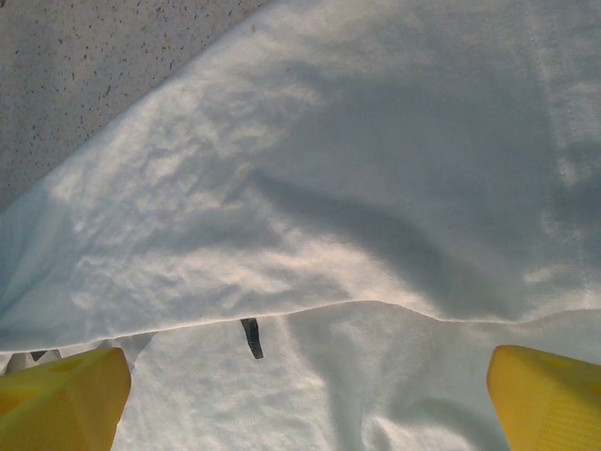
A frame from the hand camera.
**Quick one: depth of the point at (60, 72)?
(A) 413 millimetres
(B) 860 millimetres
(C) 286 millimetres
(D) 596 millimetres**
(C)

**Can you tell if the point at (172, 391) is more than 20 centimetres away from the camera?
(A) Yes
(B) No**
(A)

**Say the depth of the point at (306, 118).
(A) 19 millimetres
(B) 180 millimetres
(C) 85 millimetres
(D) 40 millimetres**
(B)

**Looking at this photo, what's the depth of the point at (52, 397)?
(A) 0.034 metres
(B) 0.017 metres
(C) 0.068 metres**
(C)

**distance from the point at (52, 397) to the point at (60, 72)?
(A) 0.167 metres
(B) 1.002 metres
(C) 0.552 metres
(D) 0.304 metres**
(D)

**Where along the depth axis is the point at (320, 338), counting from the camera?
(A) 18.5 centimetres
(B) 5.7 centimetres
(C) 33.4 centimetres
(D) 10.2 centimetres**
(A)

